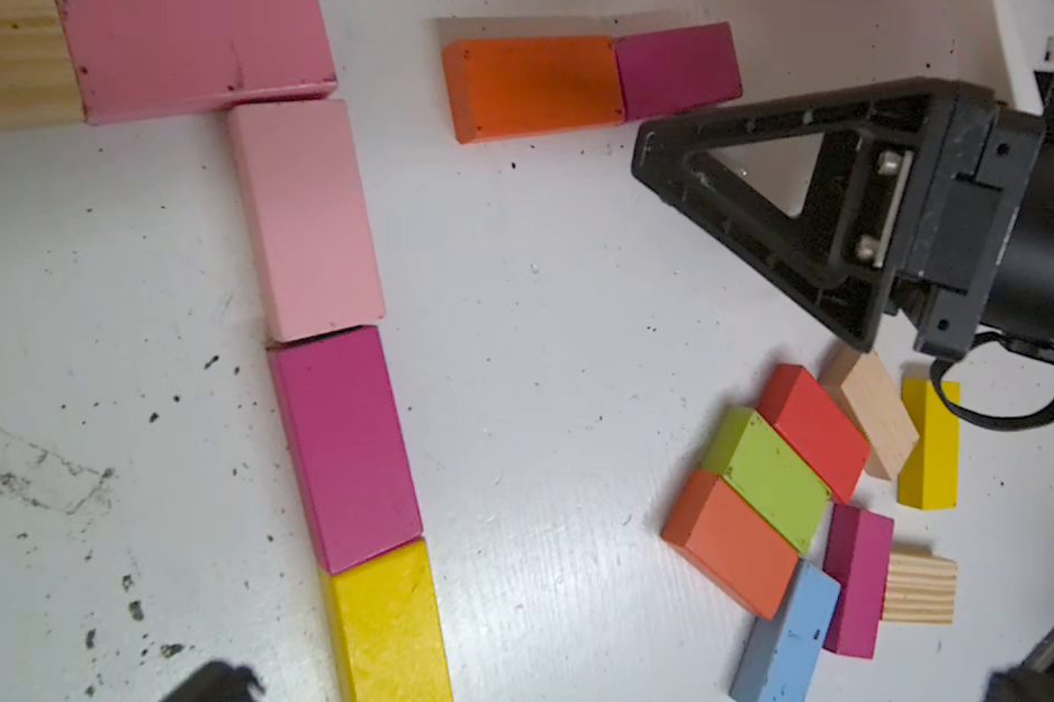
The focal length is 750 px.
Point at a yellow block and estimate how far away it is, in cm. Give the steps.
Pixel: (384, 609)
Edge pixels: (340, 669), (443, 652)
Size in the image = √((443 - 340)² + (669 - 652)²) = 104 px
Real size ≈ 2.9 cm
Distance = focal length · real size / size in the image = 750 · 2.9 / 104 = 20.9 cm
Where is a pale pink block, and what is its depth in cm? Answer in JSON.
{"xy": [294, 145], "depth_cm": 20.7}
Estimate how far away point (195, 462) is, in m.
0.204
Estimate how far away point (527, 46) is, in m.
0.249
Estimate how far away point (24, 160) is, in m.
0.184
